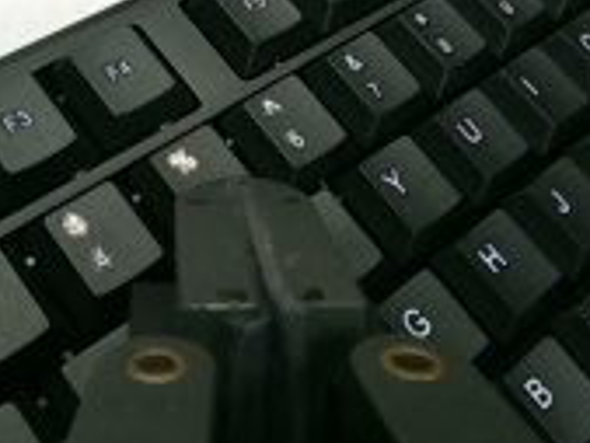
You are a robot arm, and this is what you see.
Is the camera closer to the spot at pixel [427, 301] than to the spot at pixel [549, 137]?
Yes.
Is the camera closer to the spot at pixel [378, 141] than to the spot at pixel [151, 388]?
No.
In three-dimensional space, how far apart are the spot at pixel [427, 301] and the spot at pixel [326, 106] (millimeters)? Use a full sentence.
A straight line from the spot at pixel [427, 301] to the spot at pixel [326, 106] would be 37 millimeters long.
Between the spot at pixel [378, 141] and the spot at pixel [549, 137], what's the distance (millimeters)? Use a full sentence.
The segment joining the spot at pixel [378, 141] and the spot at pixel [549, 137] has a length of 32 millimeters.
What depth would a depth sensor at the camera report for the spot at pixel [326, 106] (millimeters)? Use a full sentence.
From the viewpoint of this photo, the spot at pixel [326, 106] is 131 millimeters away.
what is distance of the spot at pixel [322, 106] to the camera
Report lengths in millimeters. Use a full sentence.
The distance between the lens and the spot at pixel [322, 106] is 125 millimeters.
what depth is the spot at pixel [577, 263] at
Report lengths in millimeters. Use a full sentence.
Looking through the camera, the spot at pixel [577, 263] is about 131 millimeters away.
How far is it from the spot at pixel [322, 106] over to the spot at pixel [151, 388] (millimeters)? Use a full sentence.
The spot at pixel [151, 388] lies at a distance from the spot at pixel [322, 106] of about 71 millimeters.
